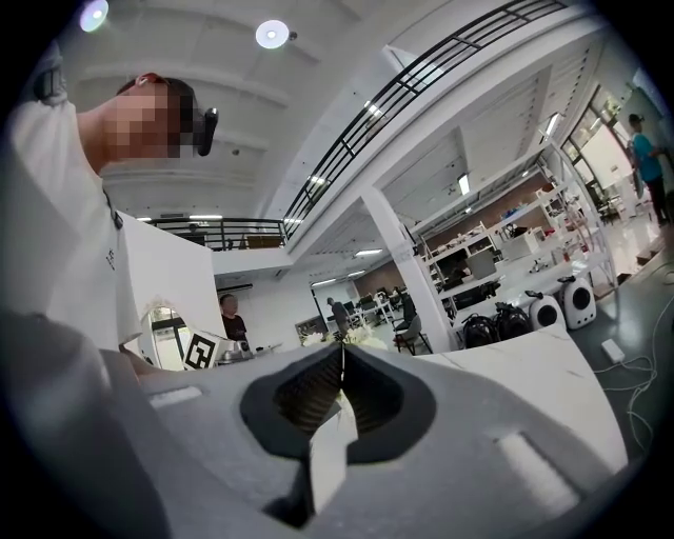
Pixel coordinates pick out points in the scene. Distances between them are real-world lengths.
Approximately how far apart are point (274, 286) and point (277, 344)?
1618mm

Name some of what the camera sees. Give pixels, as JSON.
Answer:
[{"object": "flowers", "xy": [356, 337]}]

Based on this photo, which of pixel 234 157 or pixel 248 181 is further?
pixel 248 181

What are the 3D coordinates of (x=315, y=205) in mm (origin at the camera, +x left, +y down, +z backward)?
(423, -1076, -2692)

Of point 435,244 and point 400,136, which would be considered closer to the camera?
point 400,136

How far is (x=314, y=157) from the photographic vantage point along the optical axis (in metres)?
5.061

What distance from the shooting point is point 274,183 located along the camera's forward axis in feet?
14.320

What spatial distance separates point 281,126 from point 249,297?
473.2cm

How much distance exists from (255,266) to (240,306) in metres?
1.456

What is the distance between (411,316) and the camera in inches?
116.97

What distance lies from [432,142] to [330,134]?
4.322m

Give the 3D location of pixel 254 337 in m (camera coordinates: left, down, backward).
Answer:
(2.117, 1.764, -3.503)

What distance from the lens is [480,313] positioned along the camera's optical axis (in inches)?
56.55

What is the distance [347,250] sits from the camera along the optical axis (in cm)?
462.5

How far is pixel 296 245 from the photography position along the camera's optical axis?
3432 mm

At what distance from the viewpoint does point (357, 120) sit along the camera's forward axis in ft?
6.897

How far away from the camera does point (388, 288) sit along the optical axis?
5.820 metres

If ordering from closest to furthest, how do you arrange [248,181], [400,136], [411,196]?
[400,136] < [411,196] < [248,181]
